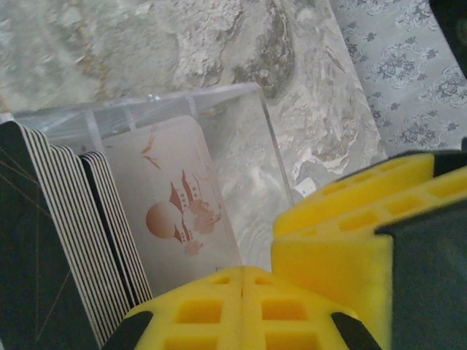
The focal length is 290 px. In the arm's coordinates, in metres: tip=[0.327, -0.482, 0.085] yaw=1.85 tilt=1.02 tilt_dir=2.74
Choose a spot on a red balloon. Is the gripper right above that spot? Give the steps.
Red balloon: pixel (175, 211)
Spot straight below the gripper: (241, 283)
Gap right in the picture ~ 0.014 m, after correcting for the viewing angle (in raw pixels, the point is left of the landing spot)
Gap up in the picture ~ 0.031 m
Picture right, in the arm's axes = (cos(yaw), sin(yaw)) = (cos(1.85), sin(1.85)) = (-0.276, 0.961)
Picture up, in the arm's axes = (-sin(yaw), cos(yaw)) = (-0.961, -0.276)
Move = gap right * picture right + gap up * picture up = 0.014 * (-0.276, 0.961) + 0.031 * (-0.961, -0.276) = (-0.034, 0.005) m
New position = tip + move = (0.327, -0.482) + (-0.034, 0.005) = (0.293, -0.477) m
Length of the move = sqrt((-0.034)**2 + 0.005**2) = 0.034 m
Lined up (within 0.02 m)? 0.034 >= 0.02, so no
